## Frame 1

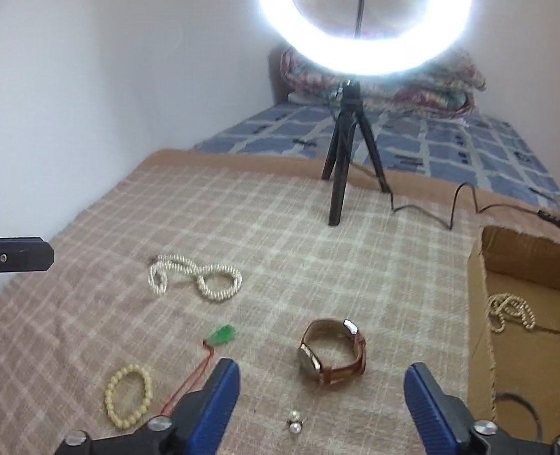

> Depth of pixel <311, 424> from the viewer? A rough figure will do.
about 20 cm
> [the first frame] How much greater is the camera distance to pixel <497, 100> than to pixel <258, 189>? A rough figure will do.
about 65 cm
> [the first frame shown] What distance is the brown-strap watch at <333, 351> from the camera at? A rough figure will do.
about 25 cm
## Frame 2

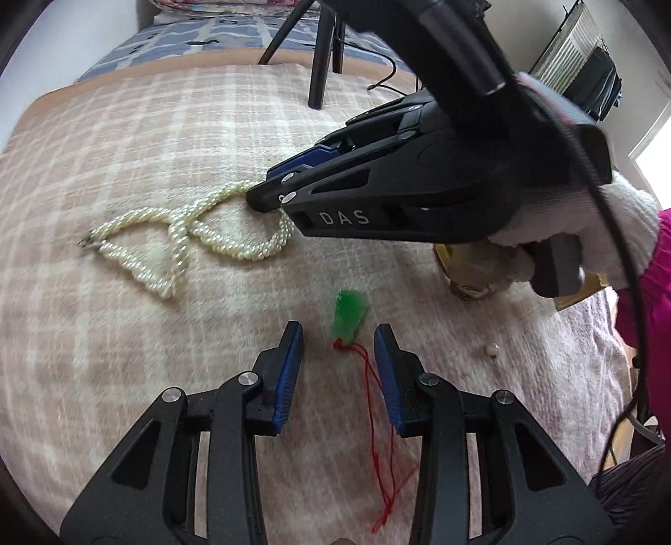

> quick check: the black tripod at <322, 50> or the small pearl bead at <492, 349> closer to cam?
the small pearl bead
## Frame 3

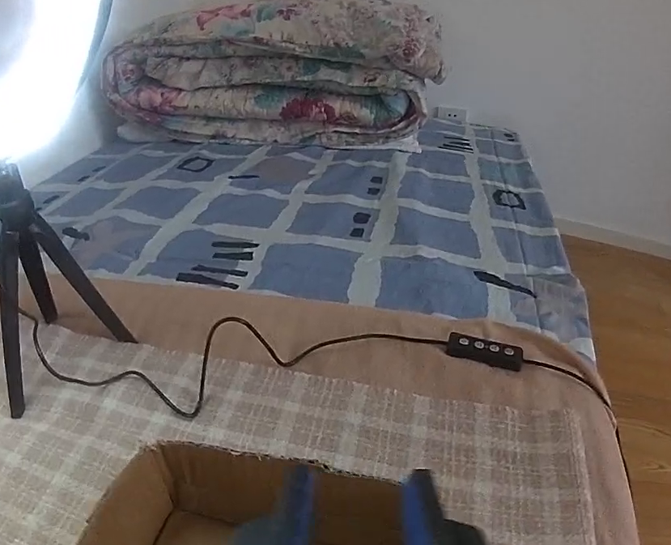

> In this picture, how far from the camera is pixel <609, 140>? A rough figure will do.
about 131 cm
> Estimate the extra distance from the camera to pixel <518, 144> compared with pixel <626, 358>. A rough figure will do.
about 24 cm
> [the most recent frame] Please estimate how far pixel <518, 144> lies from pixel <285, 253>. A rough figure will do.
about 84 cm
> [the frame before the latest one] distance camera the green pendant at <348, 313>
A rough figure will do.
about 13 cm
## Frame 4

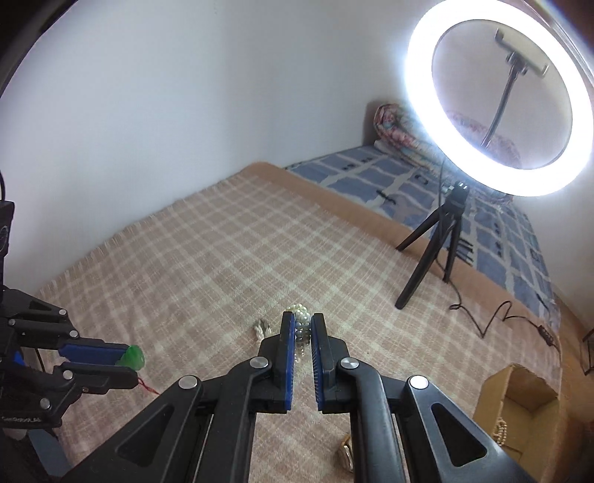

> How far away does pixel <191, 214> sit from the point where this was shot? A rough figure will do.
about 43 cm
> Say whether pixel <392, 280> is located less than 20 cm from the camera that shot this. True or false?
false
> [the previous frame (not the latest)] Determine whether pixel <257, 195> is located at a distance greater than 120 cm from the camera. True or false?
false
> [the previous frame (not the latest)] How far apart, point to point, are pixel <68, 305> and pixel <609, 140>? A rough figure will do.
about 145 cm
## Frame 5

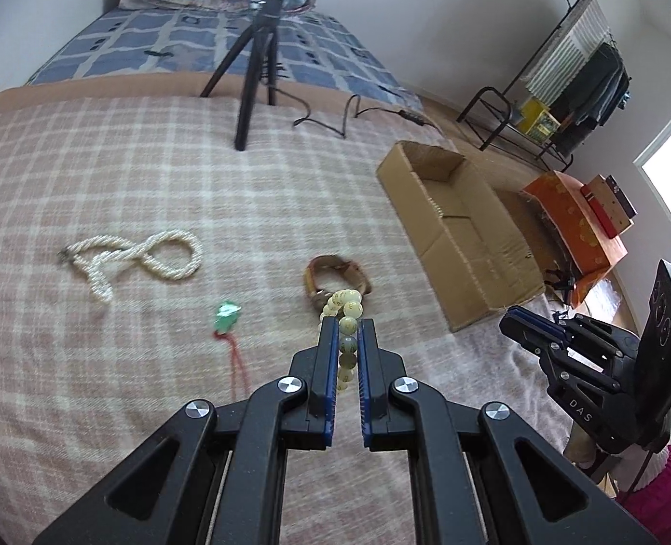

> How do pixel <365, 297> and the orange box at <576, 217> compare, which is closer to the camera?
pixel <365, 297>
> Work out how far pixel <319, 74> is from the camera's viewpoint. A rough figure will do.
about 58 cm
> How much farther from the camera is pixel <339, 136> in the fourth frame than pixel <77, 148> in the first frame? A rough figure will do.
31 cm
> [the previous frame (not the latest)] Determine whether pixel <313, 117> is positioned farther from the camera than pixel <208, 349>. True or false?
true
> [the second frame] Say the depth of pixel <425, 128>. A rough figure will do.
about 8 cm
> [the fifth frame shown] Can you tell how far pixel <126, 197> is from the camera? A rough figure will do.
about 24 cm
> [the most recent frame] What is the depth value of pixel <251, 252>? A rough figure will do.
about 27 cm
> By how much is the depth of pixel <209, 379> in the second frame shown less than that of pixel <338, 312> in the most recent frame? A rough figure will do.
5 cm
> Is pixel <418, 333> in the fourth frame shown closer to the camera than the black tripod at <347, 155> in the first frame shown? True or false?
true
